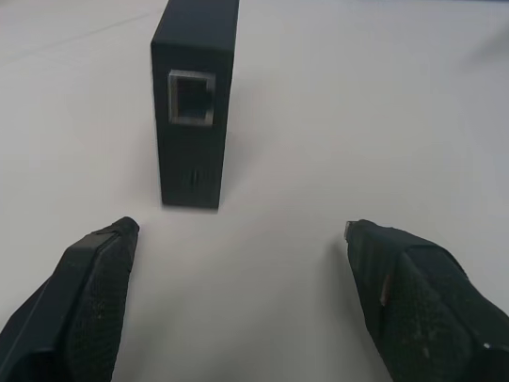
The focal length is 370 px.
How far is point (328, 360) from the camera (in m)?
0.089
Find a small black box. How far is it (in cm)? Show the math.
Position in the image: (194, 39)
Endpoints: (153, 87), (229, 94)
Span in the image = √((229 − 153)² + (94 − 87)²) = 76 px
True span ≈ 1.9 cm
Distance from the camera = focal length × true span / span in the image = 370 × 1.9 / 76 = 9.2 cm
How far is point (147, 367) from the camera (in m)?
0.089
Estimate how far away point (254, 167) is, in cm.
13.6
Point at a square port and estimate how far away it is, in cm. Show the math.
Position in the image: (192, 88)
Endpoints: (189, 124), (192, 71)
Span in the image = √((192 − 189)² + (124 − 71)²) = 53 px
True span ≈ 1.4 cm
Distance from the camera = focal length × true span / span in the image = 370 × 1.4 / 53 = 9.8 cm
